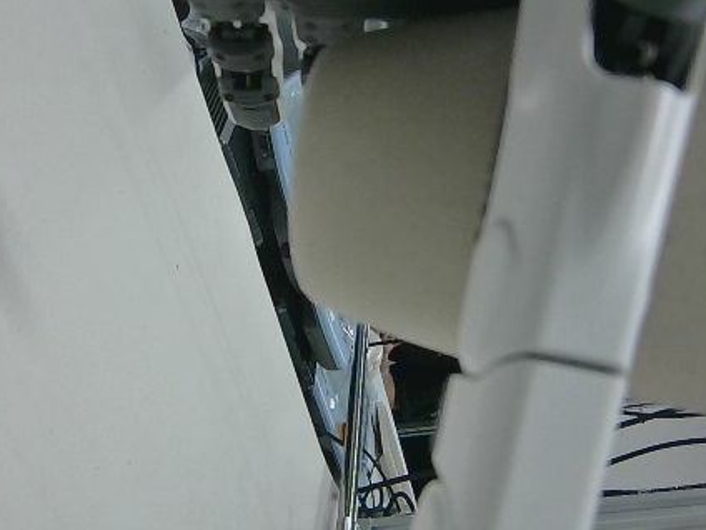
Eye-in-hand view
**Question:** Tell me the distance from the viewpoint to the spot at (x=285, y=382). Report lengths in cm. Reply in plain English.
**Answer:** From the viewpoint of this photo, the spot at (x=285, y=382) is 66.8 centimeters away.

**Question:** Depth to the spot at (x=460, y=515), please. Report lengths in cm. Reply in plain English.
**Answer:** Along the camera's viewing axis, the spot at (x=460, y=515) is 8.8 centimeters out.

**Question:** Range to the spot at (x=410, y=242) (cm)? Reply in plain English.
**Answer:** The spot at (x=410, y=242) sits 10.3 centimeters from the camera.

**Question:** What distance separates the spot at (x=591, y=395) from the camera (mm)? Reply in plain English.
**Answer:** The spot at (x=591, y=395) lies at roughly 82 millimeters from the camera.

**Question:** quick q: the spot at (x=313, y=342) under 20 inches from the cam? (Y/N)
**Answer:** N

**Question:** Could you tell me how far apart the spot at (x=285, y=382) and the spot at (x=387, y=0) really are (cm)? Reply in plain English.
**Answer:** The straight-line distance between the spot at (x=285, y=382) and the spot at (x=387, y=0) is 59.1 centimeters.

